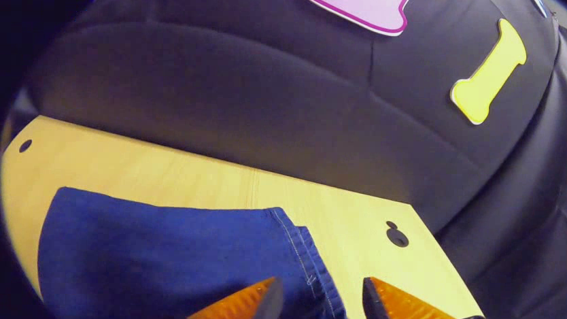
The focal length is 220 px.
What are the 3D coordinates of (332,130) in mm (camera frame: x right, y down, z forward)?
(72, -51, 320)

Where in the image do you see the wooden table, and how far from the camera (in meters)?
(177, 173), 0.320 meters

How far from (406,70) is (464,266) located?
0.712 m

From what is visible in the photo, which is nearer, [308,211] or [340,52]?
[340,52]

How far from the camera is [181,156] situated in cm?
35.1

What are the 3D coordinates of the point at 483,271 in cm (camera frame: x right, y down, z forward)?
(63.7, 40.3, 38.3)

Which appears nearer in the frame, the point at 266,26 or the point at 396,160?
the point at 266,26

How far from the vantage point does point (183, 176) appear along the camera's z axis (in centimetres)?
31.9

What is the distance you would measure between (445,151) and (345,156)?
0.706 ft

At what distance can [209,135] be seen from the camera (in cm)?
32.8

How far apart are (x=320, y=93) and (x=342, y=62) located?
56 millimetres

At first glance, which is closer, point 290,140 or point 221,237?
point 221,237

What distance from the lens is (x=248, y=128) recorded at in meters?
0.319

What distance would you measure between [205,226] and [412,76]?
0.351 m

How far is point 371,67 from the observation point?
0.807 feet

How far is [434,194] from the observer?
0.439 meters

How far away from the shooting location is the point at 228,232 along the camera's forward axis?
0.239m

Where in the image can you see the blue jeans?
[163, 268]

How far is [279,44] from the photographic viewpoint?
0.748ft
